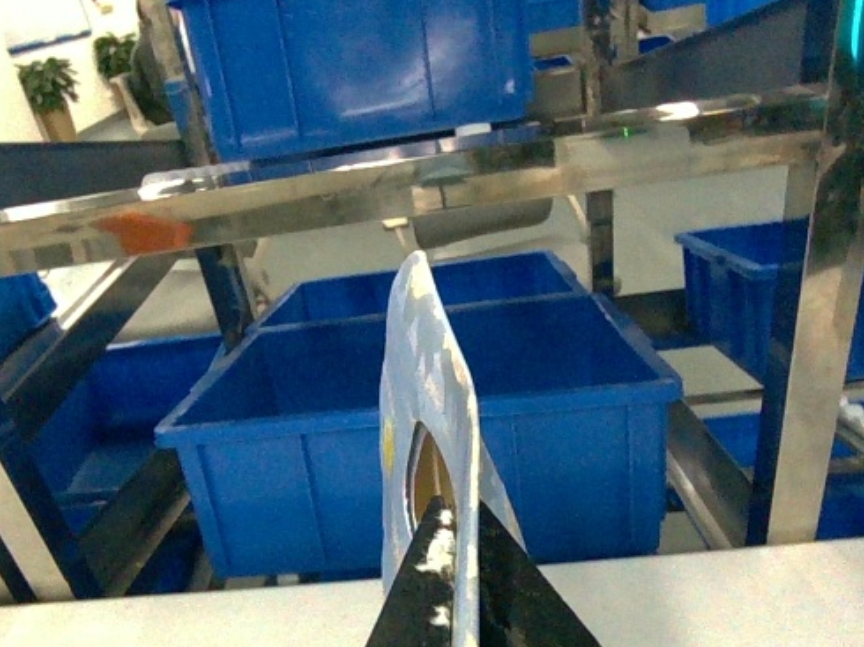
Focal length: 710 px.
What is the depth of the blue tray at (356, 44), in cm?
69.1
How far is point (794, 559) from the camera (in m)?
0.549
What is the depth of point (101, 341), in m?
0.878
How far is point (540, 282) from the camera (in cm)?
113.7
